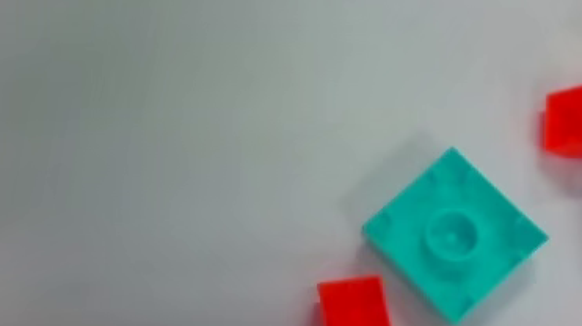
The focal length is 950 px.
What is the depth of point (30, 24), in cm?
28.2
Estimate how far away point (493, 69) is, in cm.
25.8
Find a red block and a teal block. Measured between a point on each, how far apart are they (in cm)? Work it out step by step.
Red block: pixel (355, 309), depth ≈ 23.2 cm
Teal block: pixel (449, 232), depth ≈ 23.7 cm
Offset across the image ≈ 3.0 cm
Depth offset = 23.7 - 23.2 = 0.5 cm
Distance = sqrt(offset across the image^2 + depth offset^2) = sqrt(3.0^2 + 0.5^2) = 3.0 cm
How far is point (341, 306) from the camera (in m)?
0.23
